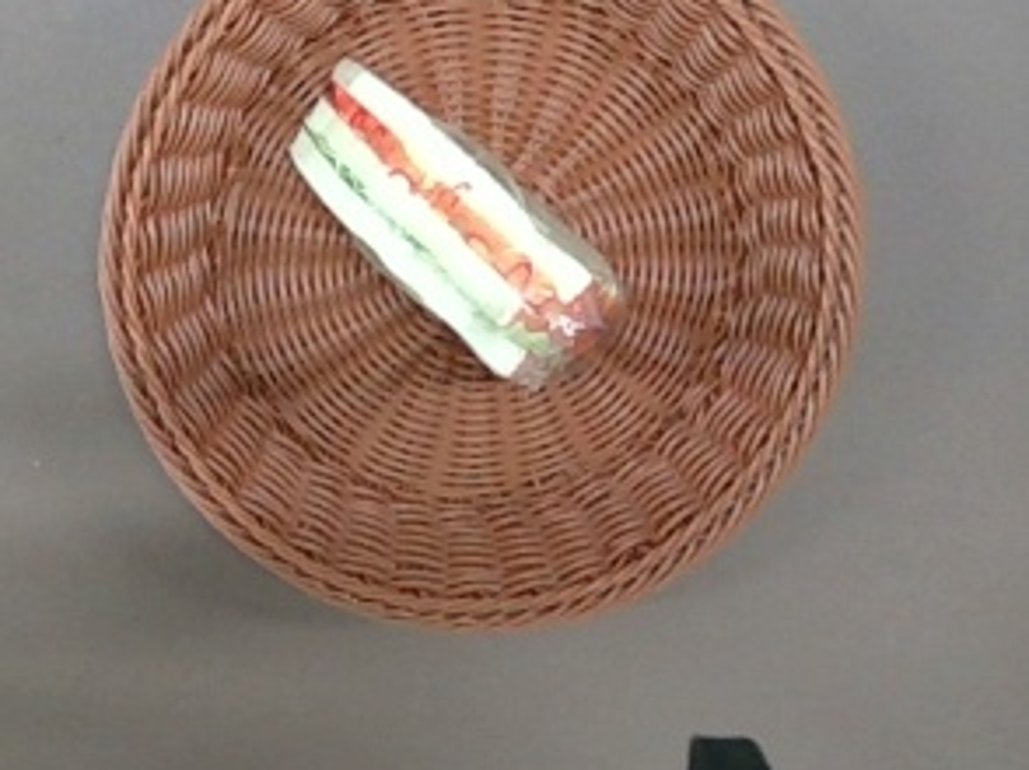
Prompt: If the sandwich rested centered on top of the basket located at (x=673, y=484), would it hide the basket located at (x=673, y=484) from a camera looking straight down?
Response: no

Prompt: In a largest-first ranking, would it be wrong to place the sandwich ahead of the basket located at (x=673, y=484)?
Response: yes

